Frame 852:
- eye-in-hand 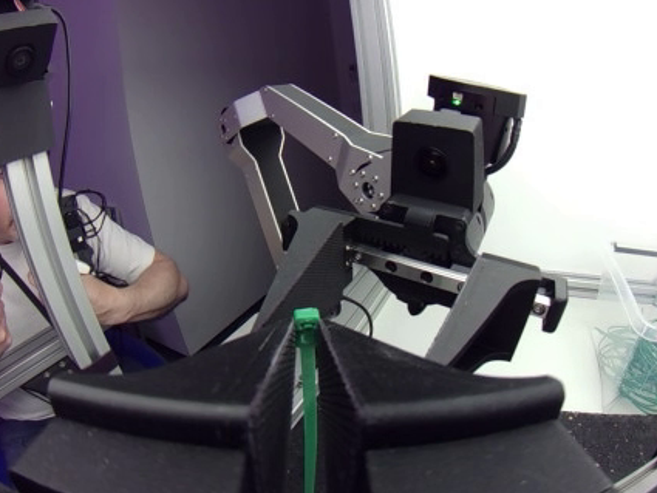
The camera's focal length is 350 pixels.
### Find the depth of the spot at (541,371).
46.4 cm

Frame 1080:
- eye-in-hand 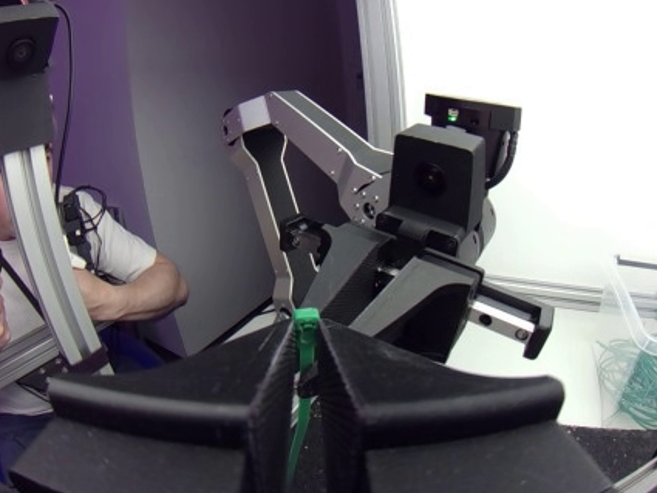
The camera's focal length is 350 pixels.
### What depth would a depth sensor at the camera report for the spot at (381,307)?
13.6 cm

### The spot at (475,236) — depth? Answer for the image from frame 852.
18.3 cm

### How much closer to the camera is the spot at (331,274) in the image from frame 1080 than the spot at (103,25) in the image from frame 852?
86.5 cm

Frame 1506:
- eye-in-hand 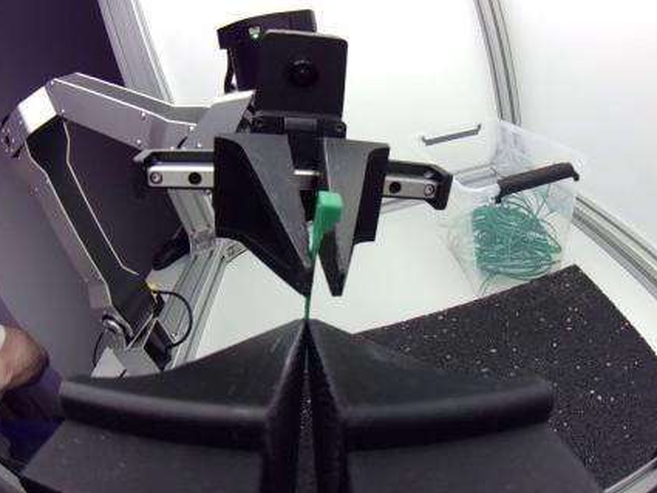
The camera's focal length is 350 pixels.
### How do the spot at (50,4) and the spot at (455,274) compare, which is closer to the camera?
the spot at (455,274)

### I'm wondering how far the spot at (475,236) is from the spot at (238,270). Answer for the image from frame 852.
181.4 cm

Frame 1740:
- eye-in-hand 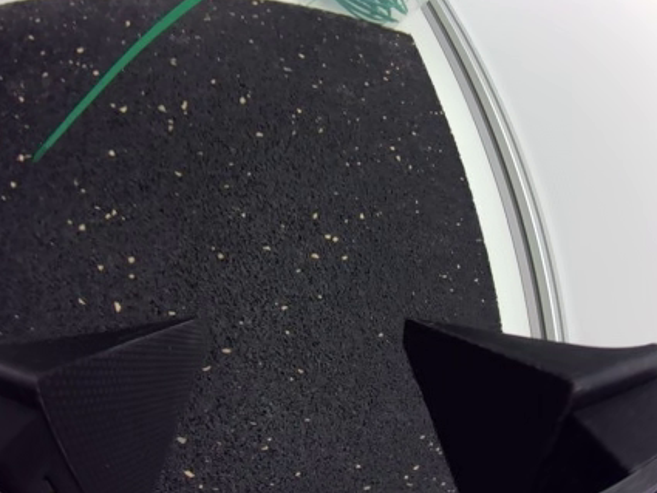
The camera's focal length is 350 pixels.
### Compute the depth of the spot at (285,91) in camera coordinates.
29.5 cm

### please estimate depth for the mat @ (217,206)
24.3 cm

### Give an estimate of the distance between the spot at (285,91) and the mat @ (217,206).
12.9 cm

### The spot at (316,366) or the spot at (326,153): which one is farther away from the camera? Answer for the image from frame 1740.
the spot at (326,153)

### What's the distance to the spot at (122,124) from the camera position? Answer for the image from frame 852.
118.6 cm

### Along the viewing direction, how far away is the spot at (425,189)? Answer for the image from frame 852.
17.7 cm

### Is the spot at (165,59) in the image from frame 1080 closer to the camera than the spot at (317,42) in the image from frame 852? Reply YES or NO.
YES

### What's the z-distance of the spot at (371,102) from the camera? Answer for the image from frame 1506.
67.6 cm

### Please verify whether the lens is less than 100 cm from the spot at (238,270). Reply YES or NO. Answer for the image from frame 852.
NO

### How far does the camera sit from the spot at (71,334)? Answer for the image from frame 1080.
18.9 cm

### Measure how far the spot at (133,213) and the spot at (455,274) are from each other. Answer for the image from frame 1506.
207.7 cm

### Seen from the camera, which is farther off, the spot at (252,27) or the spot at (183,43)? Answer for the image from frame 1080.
the spot at (252,27)

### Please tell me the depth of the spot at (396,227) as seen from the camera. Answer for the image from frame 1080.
18.2 cm

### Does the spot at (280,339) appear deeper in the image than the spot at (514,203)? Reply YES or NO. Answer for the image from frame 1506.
NO

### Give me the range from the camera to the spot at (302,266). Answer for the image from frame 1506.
10.2 cm

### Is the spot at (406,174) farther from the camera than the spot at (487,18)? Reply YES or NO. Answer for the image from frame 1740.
NO

